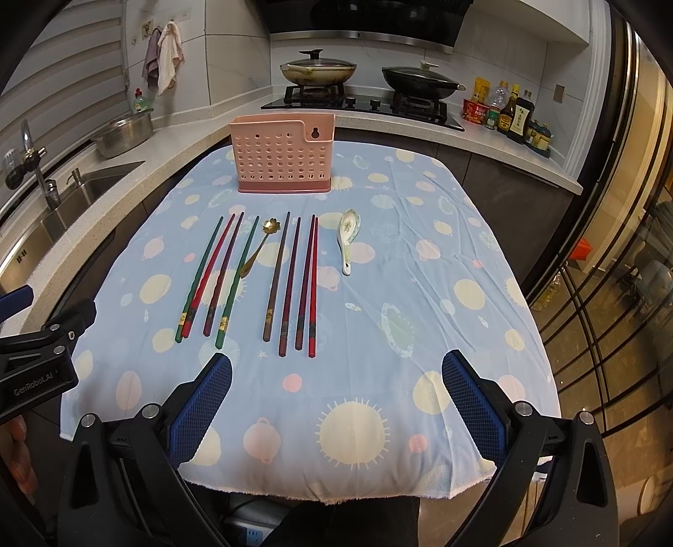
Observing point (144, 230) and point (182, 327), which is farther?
point (144, 230)

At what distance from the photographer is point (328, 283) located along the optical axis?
0.329 meters

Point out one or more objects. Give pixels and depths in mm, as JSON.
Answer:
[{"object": "gold spoon", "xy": [259, 248], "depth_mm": 363}, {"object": "blue cloth", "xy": [421, 295], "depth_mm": 324}, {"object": "pink holder", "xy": [283, 154], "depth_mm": 411}, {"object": "white spoon", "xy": [348, 240], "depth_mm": 381}]

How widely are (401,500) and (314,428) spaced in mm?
110

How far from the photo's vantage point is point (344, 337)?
280 millimetres

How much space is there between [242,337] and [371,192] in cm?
36.3

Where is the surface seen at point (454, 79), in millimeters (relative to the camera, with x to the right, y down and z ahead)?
(580, -1013, 907)

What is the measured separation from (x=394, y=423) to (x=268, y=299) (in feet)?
0.647

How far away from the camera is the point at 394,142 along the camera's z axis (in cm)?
74.7

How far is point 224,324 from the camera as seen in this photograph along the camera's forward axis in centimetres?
27.4

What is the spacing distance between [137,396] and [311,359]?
0.684ft

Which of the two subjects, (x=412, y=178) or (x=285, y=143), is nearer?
(x=285, y=143)

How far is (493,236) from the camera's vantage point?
43.0cm

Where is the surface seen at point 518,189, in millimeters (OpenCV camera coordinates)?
(667, -346, 748)

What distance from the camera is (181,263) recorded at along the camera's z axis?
0.338m

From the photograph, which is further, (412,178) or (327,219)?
(412,178)

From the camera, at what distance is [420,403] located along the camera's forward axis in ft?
0.760

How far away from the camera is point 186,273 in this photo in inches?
12.82
